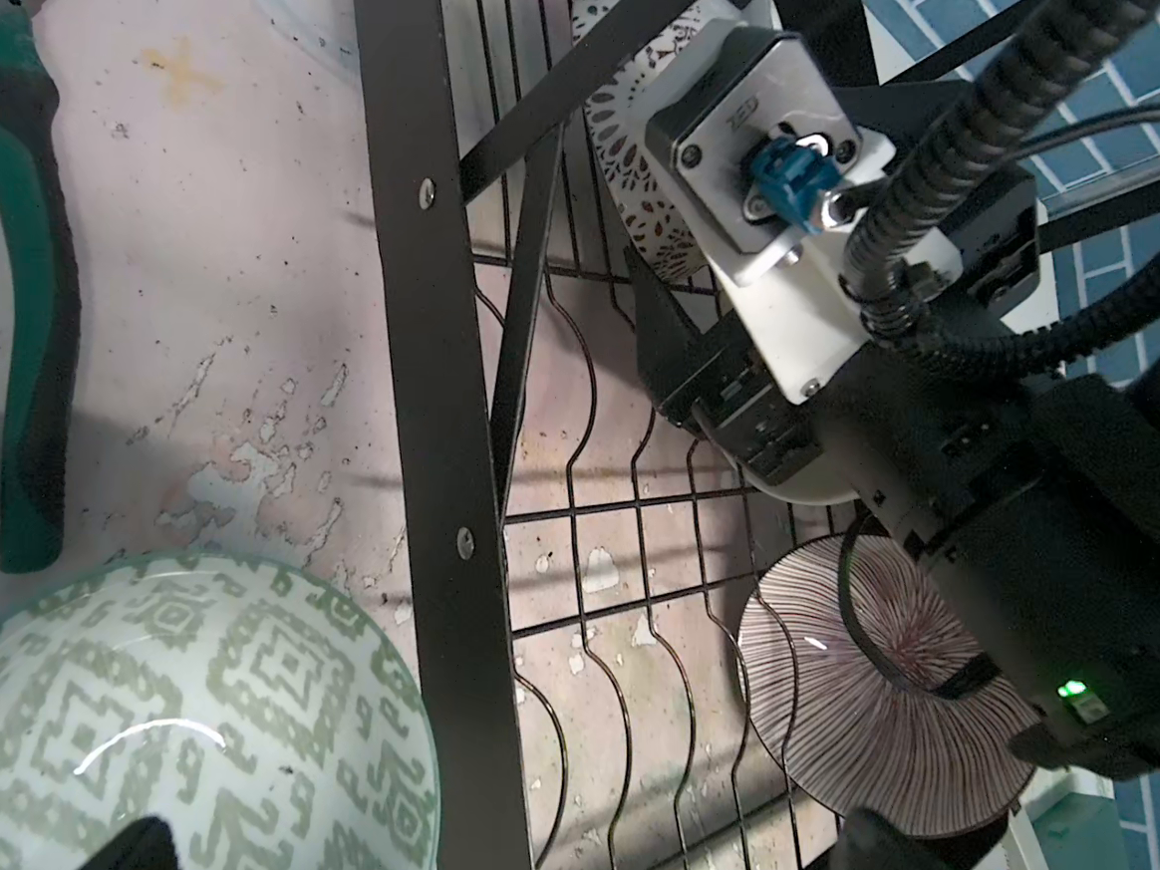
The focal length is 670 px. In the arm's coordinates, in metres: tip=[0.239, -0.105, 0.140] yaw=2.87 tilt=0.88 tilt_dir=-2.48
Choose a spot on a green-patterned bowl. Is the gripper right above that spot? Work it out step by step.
Green-patterned bowl: pixel (117, 733)
Where the gripper would land: (245, 726)
Error right in the picture ≈ -0.031 m
Error up in the picture ≈ 0.001 m
Picture right, in the arm's axes = (cos(yaw), sin(yaw)) = (cos(2.87), sin(2.87)) = (-0.963, 0.268)
Picture up, in the arm's axes = (-sin(yaw), cos(yaw)) = (-0.268, -0.963)
Move = error right * picture right + error up * picture up = -0.031 * (-0.963, 0.268) + 0.001 * (-0.268, -0.963) = (0.030, -0.009) m
Goal = tip + move = (0.239, -0.105) + (0.030, -0.009) = (0.269, -0.114) m
Distance to move = sqrt(0.030^2 + (-0.009)^2) = 0.031 m
Lined up (within 0.02 m)? 0.031 >= 0.02, so no
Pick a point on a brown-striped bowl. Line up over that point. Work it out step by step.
Brown-striped bowl: pixel (884, 711)
Where the gripper would land: (245, 726)
Error right in the picture ≈ 0.262 m
Error up in the picture ≈ -0.015 m (measured in the arm's xy plane; from this camera angle, the point appears above the landing spot)
Picture right, in the arm's axes = (cos(yaw), sin(yaw)) = (cos(2.87), sin(2.87)) = (-0.963, 0.268)
Picture up, in the arm's axes = (-sin(yaw), cos(yaw)) = (-0.268, -0.963)
Move = error right * picture right + error up * picture up = 0.262 * (-0.963, 0.268) + (-0.015) * (-0.268, -0.963) = (-0.248, 0.085) m
Goal = tip + move = (0.239, -0.105) + (-0.248, 0.085) = (-0.009, -0.020) m
Distance to move = sqrt((-0.248)^2 + 0.085^2) = 0.262 m
Lined up before moving (within 0.02 m)? 0.262 >= 0.02, so no
